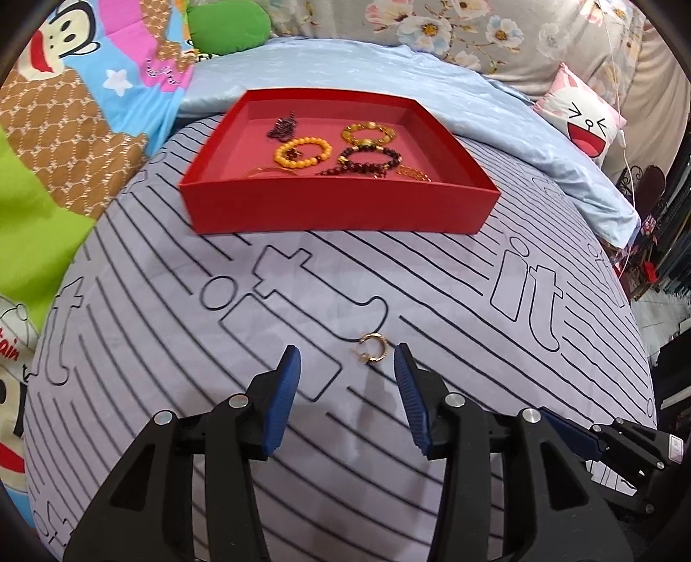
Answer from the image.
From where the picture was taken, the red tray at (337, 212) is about 18 cm away.
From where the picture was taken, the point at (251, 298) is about 16 cm away.
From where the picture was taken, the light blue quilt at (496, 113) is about 45 cm away.
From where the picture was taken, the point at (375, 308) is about 17 cm away.
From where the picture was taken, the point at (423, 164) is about 28 cm away.
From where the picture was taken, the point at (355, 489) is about 11 cm away.
